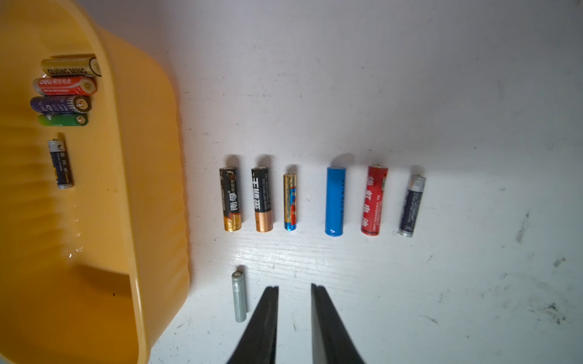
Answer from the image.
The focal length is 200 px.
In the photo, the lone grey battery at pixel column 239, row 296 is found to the left of the gripper.
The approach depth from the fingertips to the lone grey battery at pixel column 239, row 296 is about 56 mm.
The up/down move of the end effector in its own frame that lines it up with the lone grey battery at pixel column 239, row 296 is 78 mm down.
